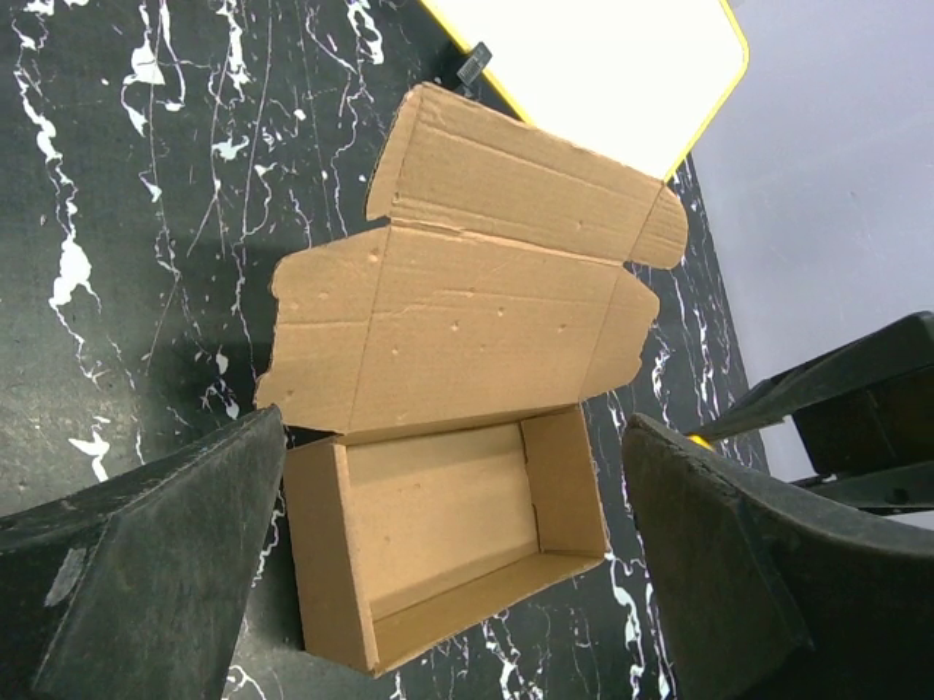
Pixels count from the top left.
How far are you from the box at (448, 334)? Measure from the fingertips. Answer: Around 11.1 centimeters.
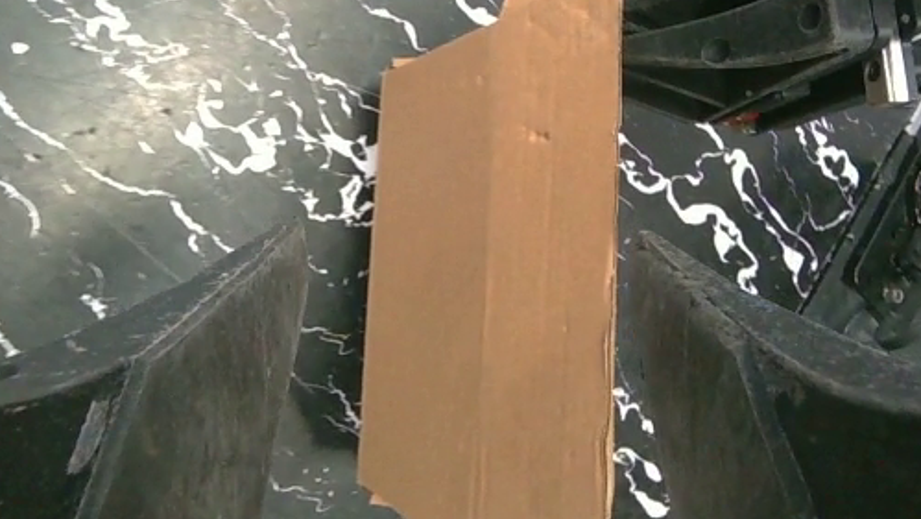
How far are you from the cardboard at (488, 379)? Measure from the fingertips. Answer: Around 7.9 centimeters.
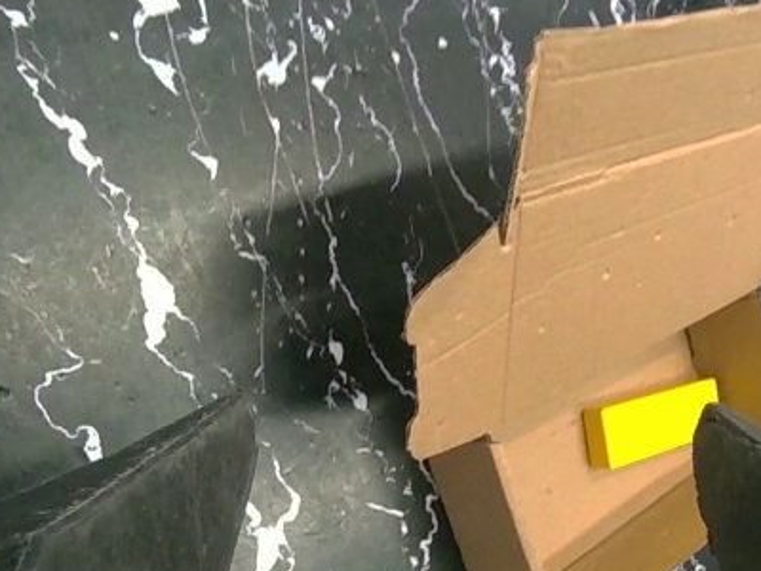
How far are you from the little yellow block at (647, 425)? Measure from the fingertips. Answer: Around 23.4 centimeters.
